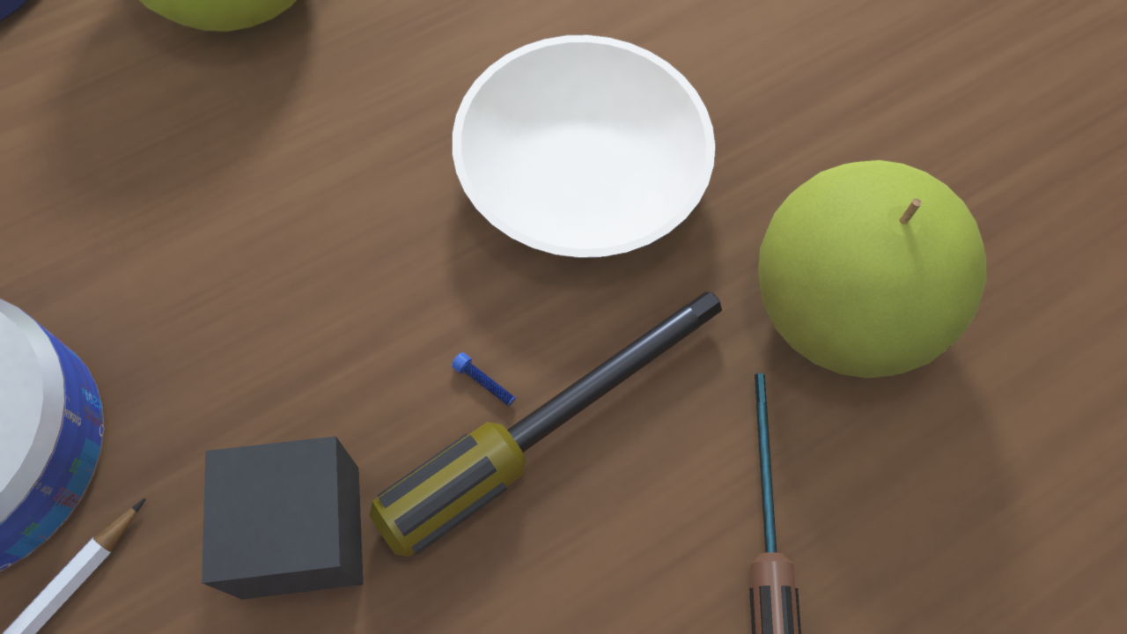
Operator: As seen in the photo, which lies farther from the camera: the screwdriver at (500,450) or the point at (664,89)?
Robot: That would be the point at (664,89).
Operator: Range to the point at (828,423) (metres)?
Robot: Around 0.305 m.
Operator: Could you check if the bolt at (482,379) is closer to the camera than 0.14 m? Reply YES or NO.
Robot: NO
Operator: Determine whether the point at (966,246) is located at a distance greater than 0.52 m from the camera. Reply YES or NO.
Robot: NO
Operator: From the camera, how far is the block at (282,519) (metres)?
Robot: Depth: 0.253 m.
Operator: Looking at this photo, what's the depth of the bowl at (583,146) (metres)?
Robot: 0.341 m.
